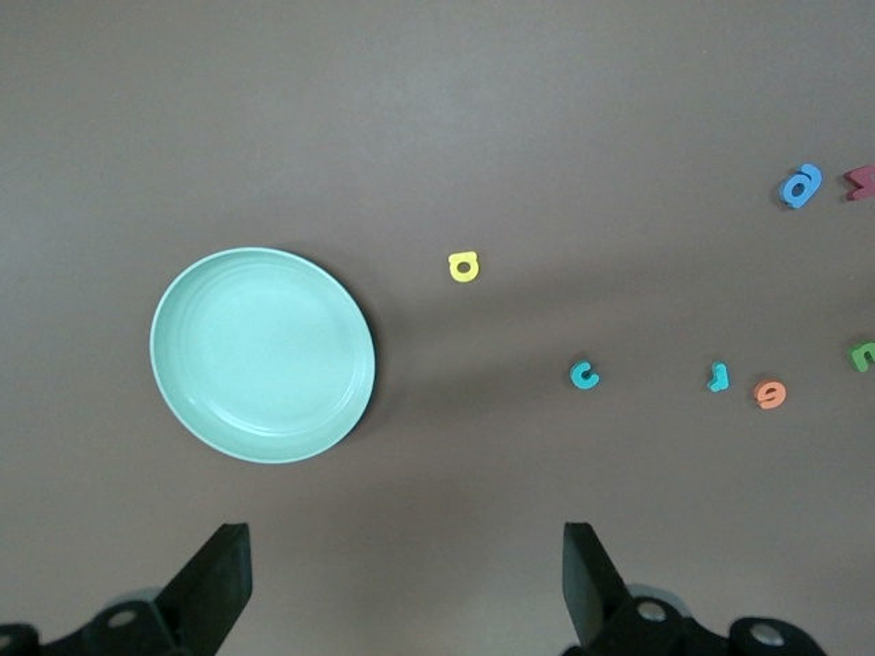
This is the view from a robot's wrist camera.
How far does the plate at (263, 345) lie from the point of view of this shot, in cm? 47.8 cm
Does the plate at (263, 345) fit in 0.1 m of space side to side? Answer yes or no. no
